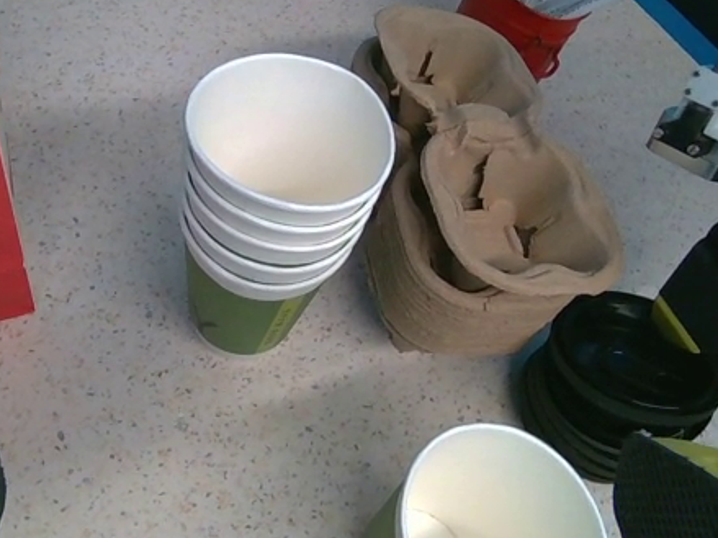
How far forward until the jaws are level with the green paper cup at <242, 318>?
~7.8 in

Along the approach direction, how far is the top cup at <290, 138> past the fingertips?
~8.5 in

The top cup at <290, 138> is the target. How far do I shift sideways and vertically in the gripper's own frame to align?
0.4 in to the left, 0.8 in down

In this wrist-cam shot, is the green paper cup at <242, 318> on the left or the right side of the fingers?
left

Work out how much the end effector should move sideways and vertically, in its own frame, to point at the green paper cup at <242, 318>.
1.3 in to the left, 4.3 in down

